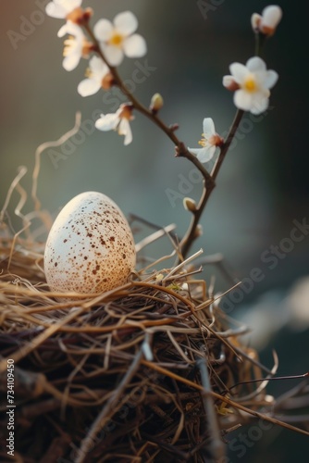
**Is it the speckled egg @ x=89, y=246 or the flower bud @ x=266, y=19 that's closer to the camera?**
the flower bud

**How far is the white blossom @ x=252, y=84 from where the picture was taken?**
29.3 centimetres

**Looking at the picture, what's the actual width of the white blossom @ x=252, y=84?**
2.0 centimetres

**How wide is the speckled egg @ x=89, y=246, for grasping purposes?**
3.8 centimetres

